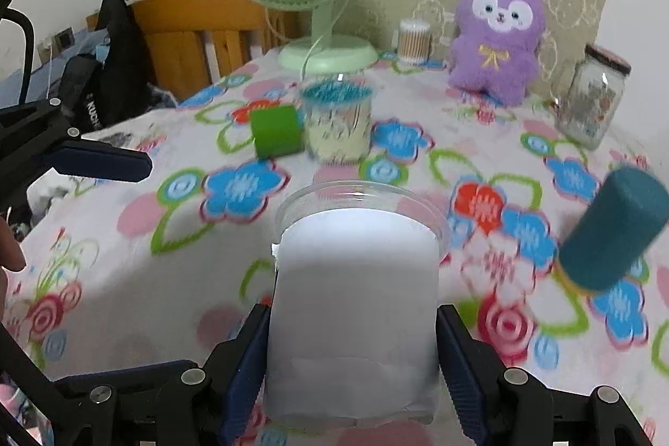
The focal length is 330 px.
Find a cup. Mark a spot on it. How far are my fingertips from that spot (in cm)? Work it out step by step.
Where the fingertips would meet: pixel (357, 318), depth: about 12.9 cm
Cup: pixel (353, 318), depth: about 9.5 cm
Forward = object depth - fingertip depth = 9.5 - 12.9 = -3.4 cm
Right of the fingertips: about -0.1 cm
Down from the fingertips: about -1.0 cm
Total distance = sqrt(forward^2 + right^2 + down^2) = sqrt((-3.4)^2 + (-0.1)^2 + (-1.0)^2) = 3.5 cm
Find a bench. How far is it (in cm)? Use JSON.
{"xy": [152, 290], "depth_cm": 22.2}
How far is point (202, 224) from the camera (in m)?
0.269
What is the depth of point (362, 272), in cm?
10.0
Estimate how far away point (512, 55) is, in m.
0.387
